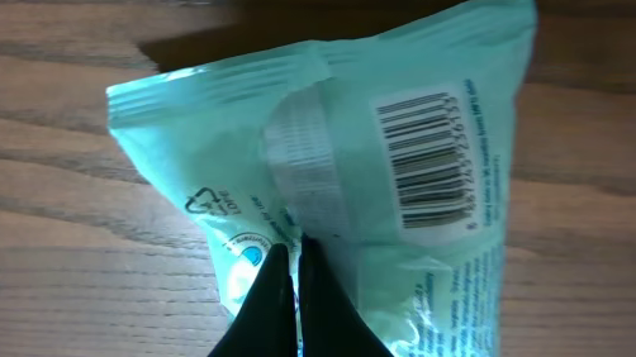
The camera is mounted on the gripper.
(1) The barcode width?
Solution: roughly 17 mm
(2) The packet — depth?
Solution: roughly 89 mm
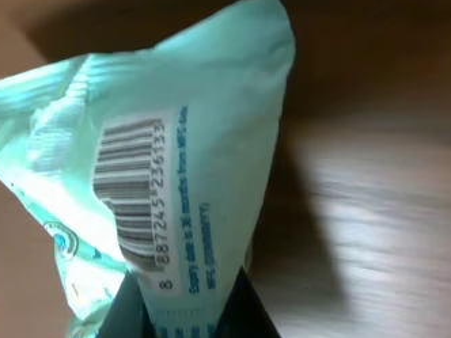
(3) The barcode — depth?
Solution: roughly 80 mm
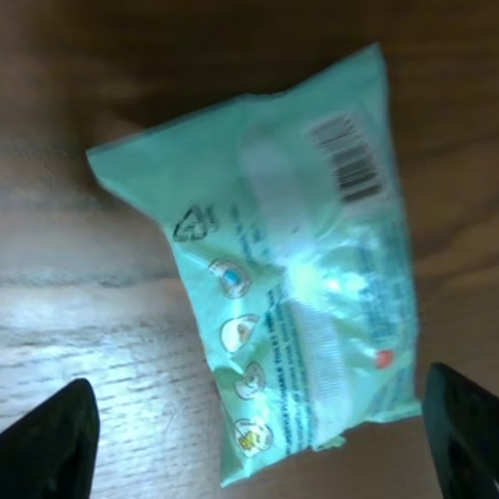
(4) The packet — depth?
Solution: roughly 117 mm
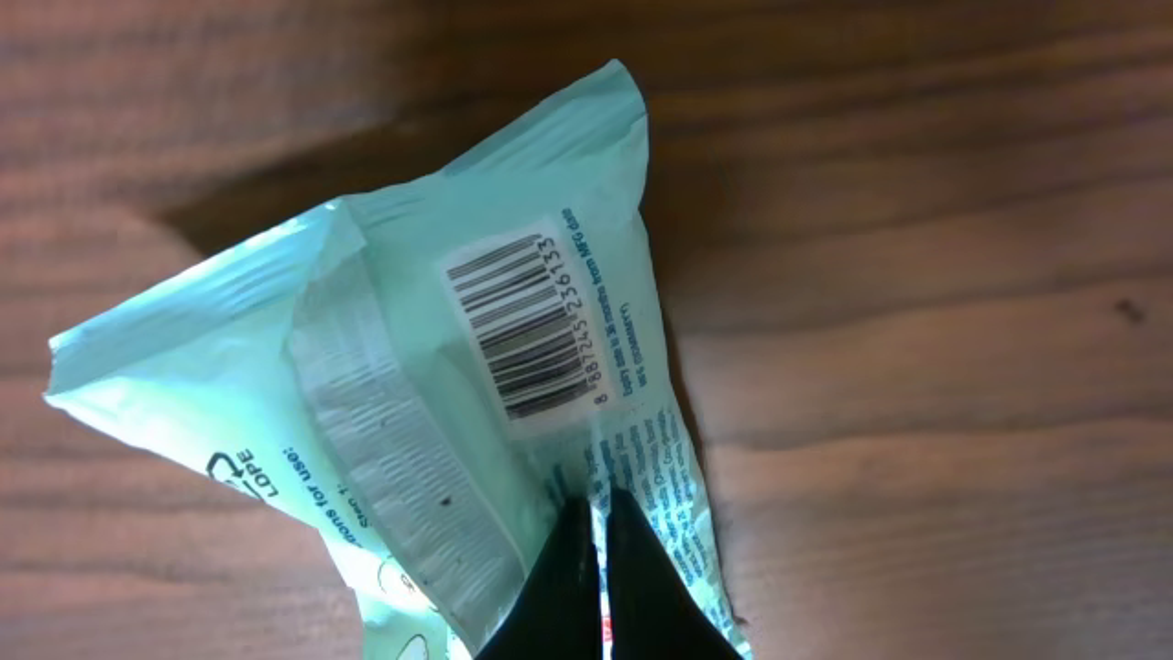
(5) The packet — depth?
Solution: roughly 86 mm
